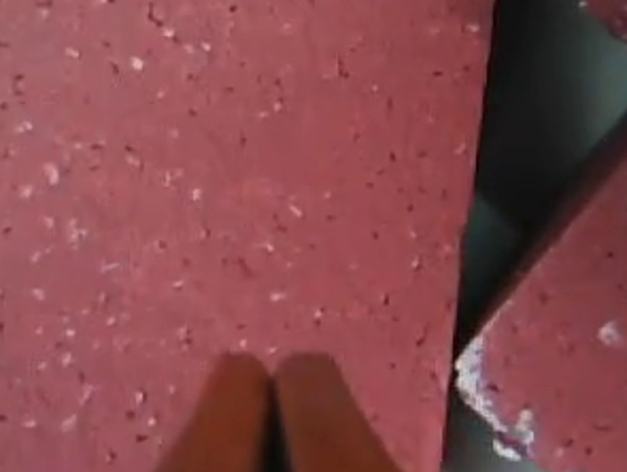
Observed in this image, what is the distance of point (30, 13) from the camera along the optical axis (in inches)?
7.30

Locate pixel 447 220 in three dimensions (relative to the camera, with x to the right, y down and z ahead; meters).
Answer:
(0.023, -0.003, 0.184)

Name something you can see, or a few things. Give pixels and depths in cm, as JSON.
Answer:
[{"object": "skewed brick", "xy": [137, 122], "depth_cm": 18.5}]

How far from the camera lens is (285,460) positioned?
95mm

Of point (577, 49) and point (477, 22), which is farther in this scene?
point (577, 49)

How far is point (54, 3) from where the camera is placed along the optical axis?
18.6 centimetres

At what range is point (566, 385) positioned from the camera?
177 mm

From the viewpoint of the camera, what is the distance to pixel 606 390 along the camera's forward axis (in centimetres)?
17.7

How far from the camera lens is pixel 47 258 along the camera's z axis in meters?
0.18

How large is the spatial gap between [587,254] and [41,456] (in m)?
0.10

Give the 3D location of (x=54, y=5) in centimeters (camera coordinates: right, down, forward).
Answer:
(-4.7, -4.2, 18.6)

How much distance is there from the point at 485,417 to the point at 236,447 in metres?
0.09

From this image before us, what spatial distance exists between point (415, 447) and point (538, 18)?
103mm

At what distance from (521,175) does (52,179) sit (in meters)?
0.10

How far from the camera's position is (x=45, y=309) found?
181 mm

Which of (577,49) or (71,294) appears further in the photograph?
(577,49)

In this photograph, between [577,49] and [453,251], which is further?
[577,49]

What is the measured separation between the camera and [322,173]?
0.18 m
